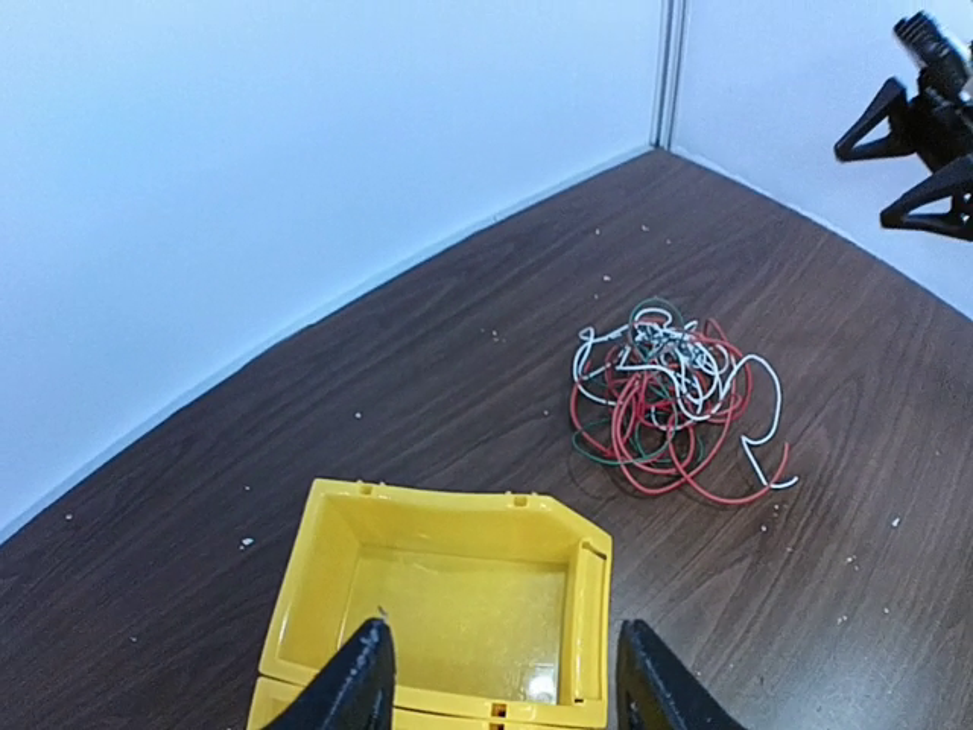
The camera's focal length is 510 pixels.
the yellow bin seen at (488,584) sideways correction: 0.010 m left
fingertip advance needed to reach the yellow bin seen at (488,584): 0.171 m
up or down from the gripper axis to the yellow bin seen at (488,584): down
